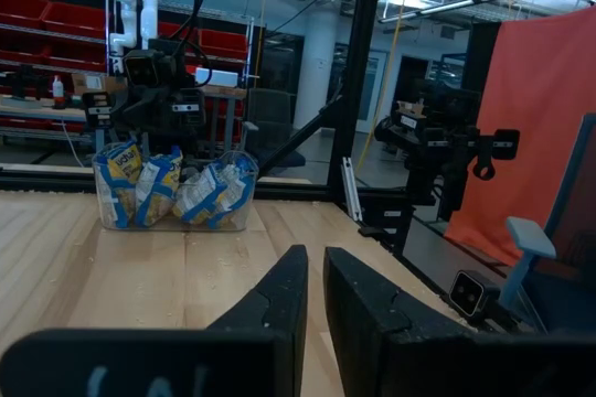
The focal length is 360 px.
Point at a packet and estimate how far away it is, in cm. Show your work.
Pixel: (157, 186)
Edges: (151, 224), (162, 155)
Span in the image = √((162 - 151)² + (224 - 155)²) = 70 px
Physical span ≈ 11.3 cm
Depth = focal length · physical span / span in the image = 360 · 11.3 / 70 = 58.1 cm
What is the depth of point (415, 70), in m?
4.805
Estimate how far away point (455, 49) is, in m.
4.774
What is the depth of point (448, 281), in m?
0.541
